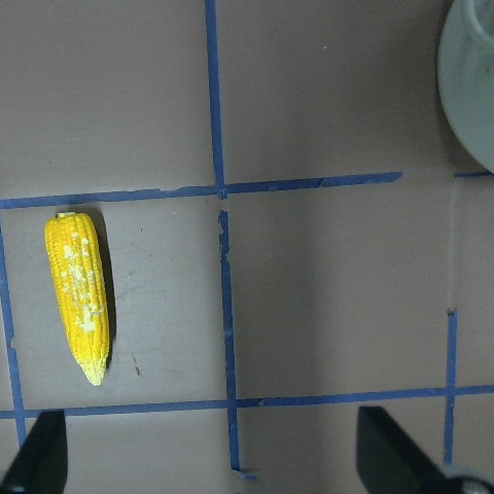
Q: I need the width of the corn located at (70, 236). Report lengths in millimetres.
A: 46 millimetres
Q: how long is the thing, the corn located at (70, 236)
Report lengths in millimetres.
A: 183 millimetres
